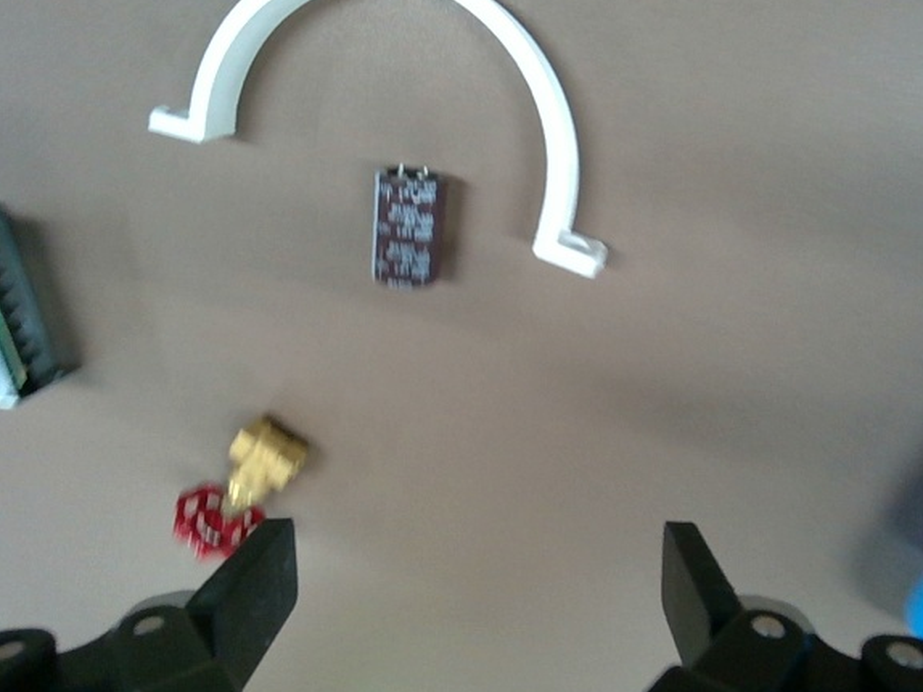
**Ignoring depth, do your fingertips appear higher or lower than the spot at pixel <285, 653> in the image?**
higher

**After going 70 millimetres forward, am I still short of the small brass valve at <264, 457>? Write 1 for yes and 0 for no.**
1

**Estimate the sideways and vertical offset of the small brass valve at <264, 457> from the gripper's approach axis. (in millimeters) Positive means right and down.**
-122, 24

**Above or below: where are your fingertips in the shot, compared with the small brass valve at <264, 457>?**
below

